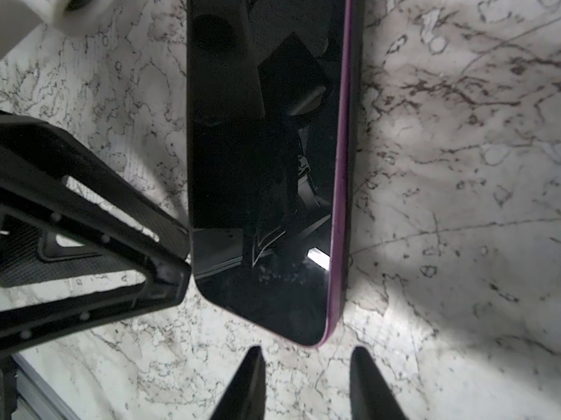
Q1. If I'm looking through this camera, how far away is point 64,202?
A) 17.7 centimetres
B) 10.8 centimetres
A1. B

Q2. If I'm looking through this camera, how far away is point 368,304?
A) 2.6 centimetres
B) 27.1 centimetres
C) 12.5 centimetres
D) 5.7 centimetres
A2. C

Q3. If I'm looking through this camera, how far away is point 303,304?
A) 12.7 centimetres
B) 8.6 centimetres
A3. A

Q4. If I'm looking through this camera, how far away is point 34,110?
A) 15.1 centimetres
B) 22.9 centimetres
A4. B

